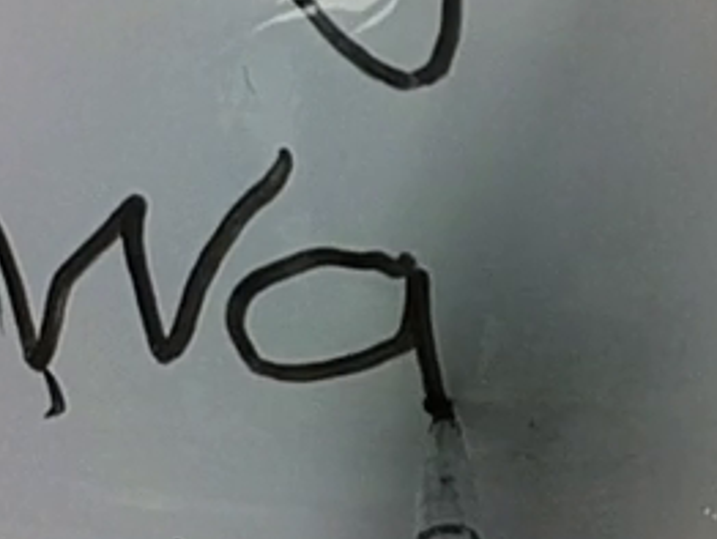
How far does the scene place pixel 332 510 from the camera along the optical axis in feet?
0.488

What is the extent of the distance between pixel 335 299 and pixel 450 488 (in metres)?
0.031

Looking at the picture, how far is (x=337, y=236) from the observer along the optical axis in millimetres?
130

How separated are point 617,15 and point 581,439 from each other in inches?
2.52

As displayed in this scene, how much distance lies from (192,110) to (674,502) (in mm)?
96

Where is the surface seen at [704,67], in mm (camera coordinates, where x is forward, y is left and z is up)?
(115, -45, 27)

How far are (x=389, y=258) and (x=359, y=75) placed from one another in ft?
0.085

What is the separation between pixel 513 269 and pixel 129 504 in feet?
0.247

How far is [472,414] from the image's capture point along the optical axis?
0.140 metres

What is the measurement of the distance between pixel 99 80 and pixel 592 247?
71mm

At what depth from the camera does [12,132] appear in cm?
12.8

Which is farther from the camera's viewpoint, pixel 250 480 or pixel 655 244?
pixel 250 480

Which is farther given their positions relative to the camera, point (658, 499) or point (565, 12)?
point (658, 499)

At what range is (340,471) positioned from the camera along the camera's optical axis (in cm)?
14.6

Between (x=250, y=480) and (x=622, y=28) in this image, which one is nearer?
(x=622, y=28)

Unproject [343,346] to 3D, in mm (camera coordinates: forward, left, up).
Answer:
(137, 2, -11)

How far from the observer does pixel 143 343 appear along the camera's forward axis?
14.0 centimetres

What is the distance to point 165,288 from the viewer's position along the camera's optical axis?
0.136m

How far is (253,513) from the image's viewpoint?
151 millimetres

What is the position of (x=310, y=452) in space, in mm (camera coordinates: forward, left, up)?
(145, 8, -28)

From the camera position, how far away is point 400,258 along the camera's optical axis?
13.0 cm
